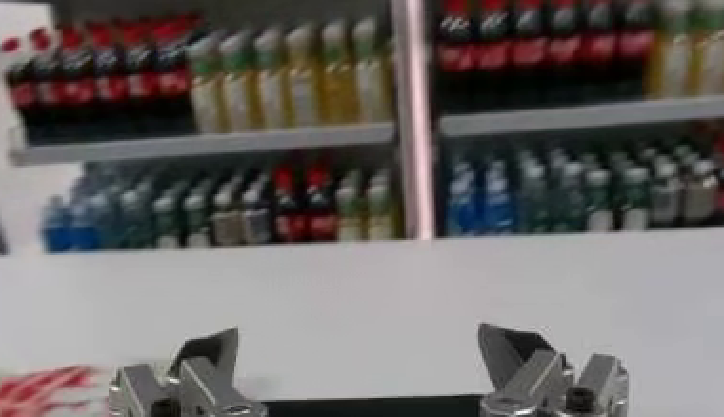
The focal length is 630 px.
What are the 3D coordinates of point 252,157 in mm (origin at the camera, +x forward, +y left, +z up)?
(1679, 287, 133)

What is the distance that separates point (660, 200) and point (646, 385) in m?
1.106

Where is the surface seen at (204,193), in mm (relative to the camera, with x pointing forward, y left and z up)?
(1542, 380, 35)

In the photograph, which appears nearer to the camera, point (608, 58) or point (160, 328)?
point (160, 328)

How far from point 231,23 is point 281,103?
375mm

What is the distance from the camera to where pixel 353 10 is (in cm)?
161.7

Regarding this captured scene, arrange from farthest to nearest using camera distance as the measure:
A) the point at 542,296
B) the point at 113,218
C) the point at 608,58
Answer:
the point at 113,218, the point at 608,58, the point at 542,296

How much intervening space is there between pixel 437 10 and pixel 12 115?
104.5cm

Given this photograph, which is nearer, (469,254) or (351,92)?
(469,254)

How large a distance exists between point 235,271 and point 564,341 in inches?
11.26

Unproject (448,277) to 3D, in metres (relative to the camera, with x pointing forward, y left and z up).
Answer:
(0.504, -0.070, -0.055)

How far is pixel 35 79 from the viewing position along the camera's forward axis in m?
1.445

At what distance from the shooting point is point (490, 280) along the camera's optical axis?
0.494m

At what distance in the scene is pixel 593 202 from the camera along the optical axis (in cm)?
137.6

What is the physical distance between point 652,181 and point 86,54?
1.265 m

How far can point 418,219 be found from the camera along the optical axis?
133.6 cm

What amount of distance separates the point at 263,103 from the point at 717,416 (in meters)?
1.202

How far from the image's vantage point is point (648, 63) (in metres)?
1.309

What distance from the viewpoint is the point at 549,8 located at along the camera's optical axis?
1307 mm

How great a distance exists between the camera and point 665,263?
49.0 centimetres

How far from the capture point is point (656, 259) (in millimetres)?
498

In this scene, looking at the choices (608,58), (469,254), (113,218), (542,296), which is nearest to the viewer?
(542,296)

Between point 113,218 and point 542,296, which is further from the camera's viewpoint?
point 113,218
